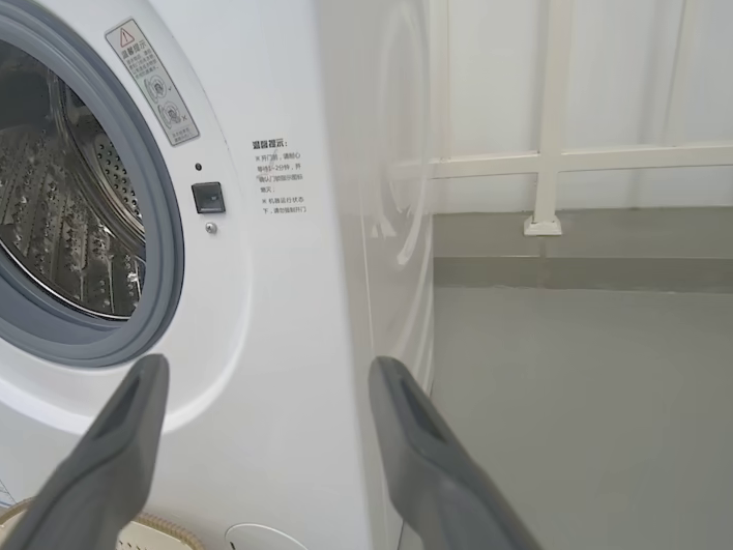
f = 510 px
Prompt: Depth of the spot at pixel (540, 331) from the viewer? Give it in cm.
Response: Roughly 102.2 cm.

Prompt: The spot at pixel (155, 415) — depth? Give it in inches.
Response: 3.5 in or so.

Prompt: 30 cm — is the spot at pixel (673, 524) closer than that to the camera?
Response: no

